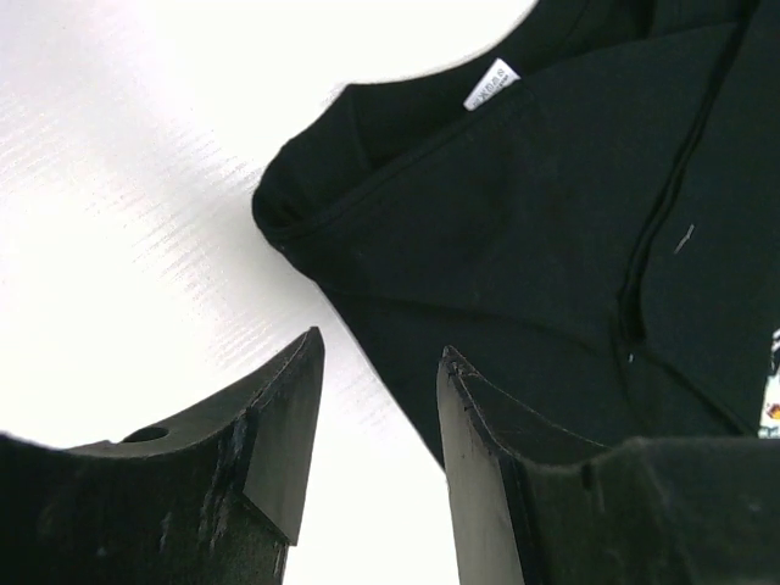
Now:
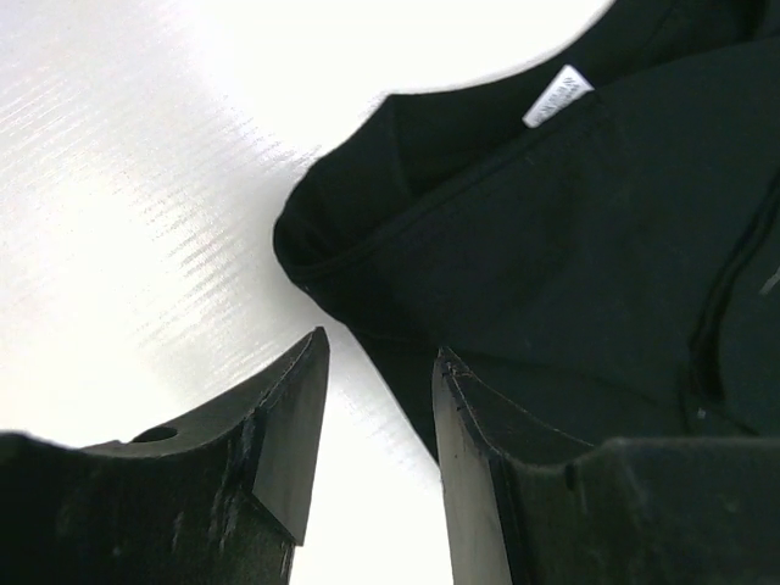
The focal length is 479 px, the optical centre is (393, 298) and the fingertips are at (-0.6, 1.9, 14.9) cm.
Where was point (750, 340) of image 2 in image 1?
[667, 293]
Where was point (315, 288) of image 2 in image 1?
[289, 248]
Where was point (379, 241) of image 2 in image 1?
[344, 207]
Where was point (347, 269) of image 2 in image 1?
[317, 232]
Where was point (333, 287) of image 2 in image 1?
[305, 247]
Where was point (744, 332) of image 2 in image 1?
[661, 286]
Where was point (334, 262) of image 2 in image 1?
[306, 225]
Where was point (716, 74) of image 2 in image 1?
[622, 65]
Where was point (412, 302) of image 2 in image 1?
[373, 260]
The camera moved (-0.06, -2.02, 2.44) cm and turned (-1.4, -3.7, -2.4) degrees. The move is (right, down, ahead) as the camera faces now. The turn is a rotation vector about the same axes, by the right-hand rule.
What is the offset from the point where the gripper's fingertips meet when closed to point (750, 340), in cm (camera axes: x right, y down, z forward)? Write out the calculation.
In image 1: (667, 293)
Lens distortion: small
With the camera's turn undone = (667, 293) rotated by (1.4, 3.7, 2.4) degrees = (710, 293)
Disparity in y = 293 - 340 = -47 px
Pixels from centre = 293 - 298 = -5 px
Depth = (focal length * move down - pixels from centre * move ahead) / disparity = (479 * (-2.02) - (-5) * 2.44) / (-47) = (-967.58 - (-12.2)) / (-47) = -955.38 / (-47) = 20.3 cm
Right of the camera ~ 15.4 cm
Down from the camera ~ 1.8 cm
From the fingertips = (right, down, depth) - fingertips = (15.4, 1.8, 20.3) - (-0.6, 1.9, 14.9) = (16.0, -0.1, 5.4) cm
Between the fingers? no
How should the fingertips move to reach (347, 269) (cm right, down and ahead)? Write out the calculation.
In image 1: (317, 232)
Lens distortion: small
With the camera's turn undone = (317, 232) rotated by (1.4, 3.7, 2.4) degrees = (351, 218)
Disparity in y = 218 - 269 = -51 px
Pixels from centre = 218 - 298 = -80 px
Depth = (focal length * move down - pixels from centre * move ahead) / disparity = (479 * (-2.02) - (-80) * 2.44) / (-51) = (-967.58 - (-195.2)) / (-51) = -772.38 / (-51) = 15.1 cm
Right of the camera = (x - centre x) * depth / focal length = (347 - 393) * 15.1 / 479 = -1.5 cm
Down from the camera = (y - centre y) * depth / focal length = (269 - 298) * 15.1 / 479 = -0.9 cm
From the fingertips = (right, down, depth) - fingertips = (-1.5, -0.9, 15.1) - (-0.6, 1.9, 14.9) = (-0.9, -2.8, 0.2) cm
Between the fingers? no
